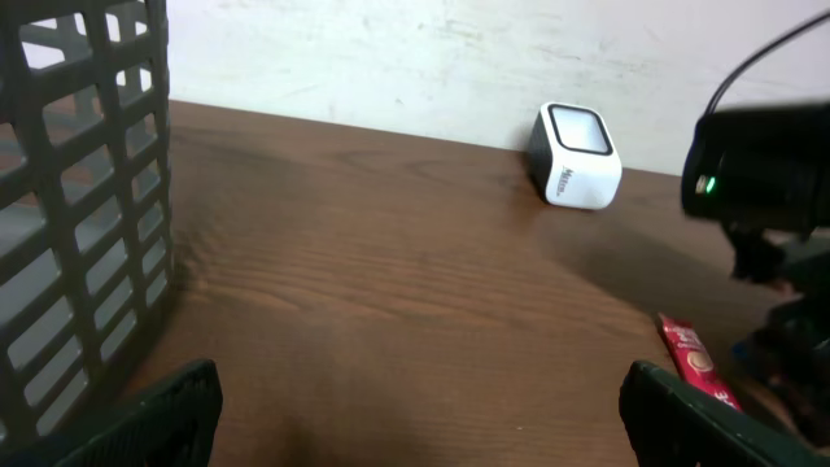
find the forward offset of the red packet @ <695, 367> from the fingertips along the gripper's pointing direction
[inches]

~6.5 inches.

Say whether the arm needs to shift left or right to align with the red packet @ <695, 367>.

Right.

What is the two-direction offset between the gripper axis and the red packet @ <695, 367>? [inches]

Right 8.2 inches, then down 6.1 inches.

